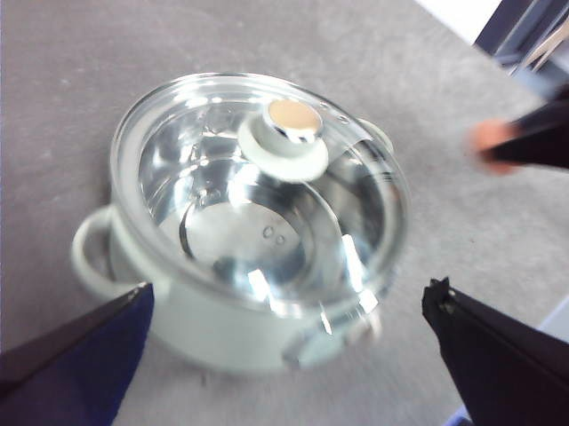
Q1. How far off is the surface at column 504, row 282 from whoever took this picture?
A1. The camera is 20.4 in from the surface at column 504, row 282.

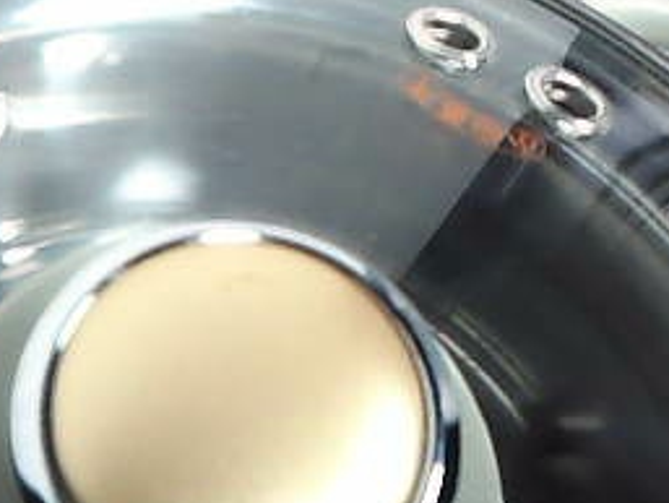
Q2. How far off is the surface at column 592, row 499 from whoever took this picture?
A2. The camera is 4.7 in from the surface at column 592, row 499.

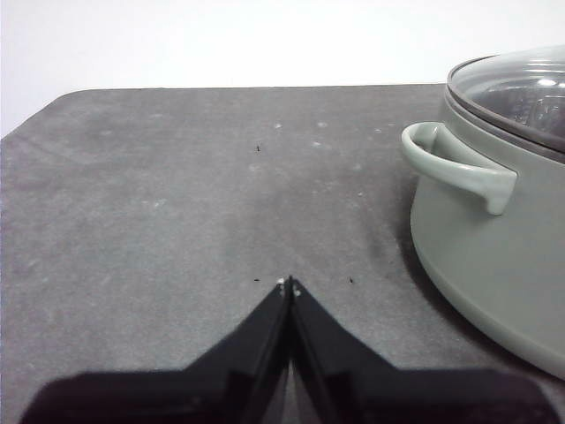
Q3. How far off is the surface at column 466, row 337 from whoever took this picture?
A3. The camera is 10.6 in from the surface at column 466, row 337.

